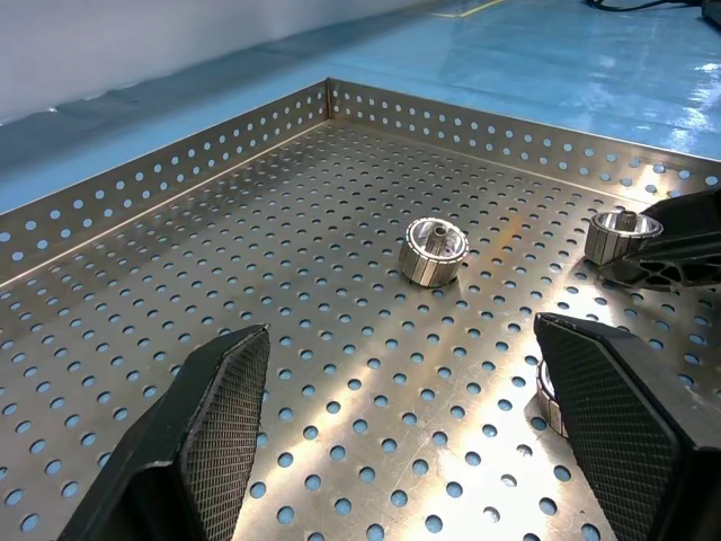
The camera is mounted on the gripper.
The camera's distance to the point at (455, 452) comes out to 18.2 cm.
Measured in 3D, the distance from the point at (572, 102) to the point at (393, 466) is 45.6 cm.
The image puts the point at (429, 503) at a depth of 16.7 cm.
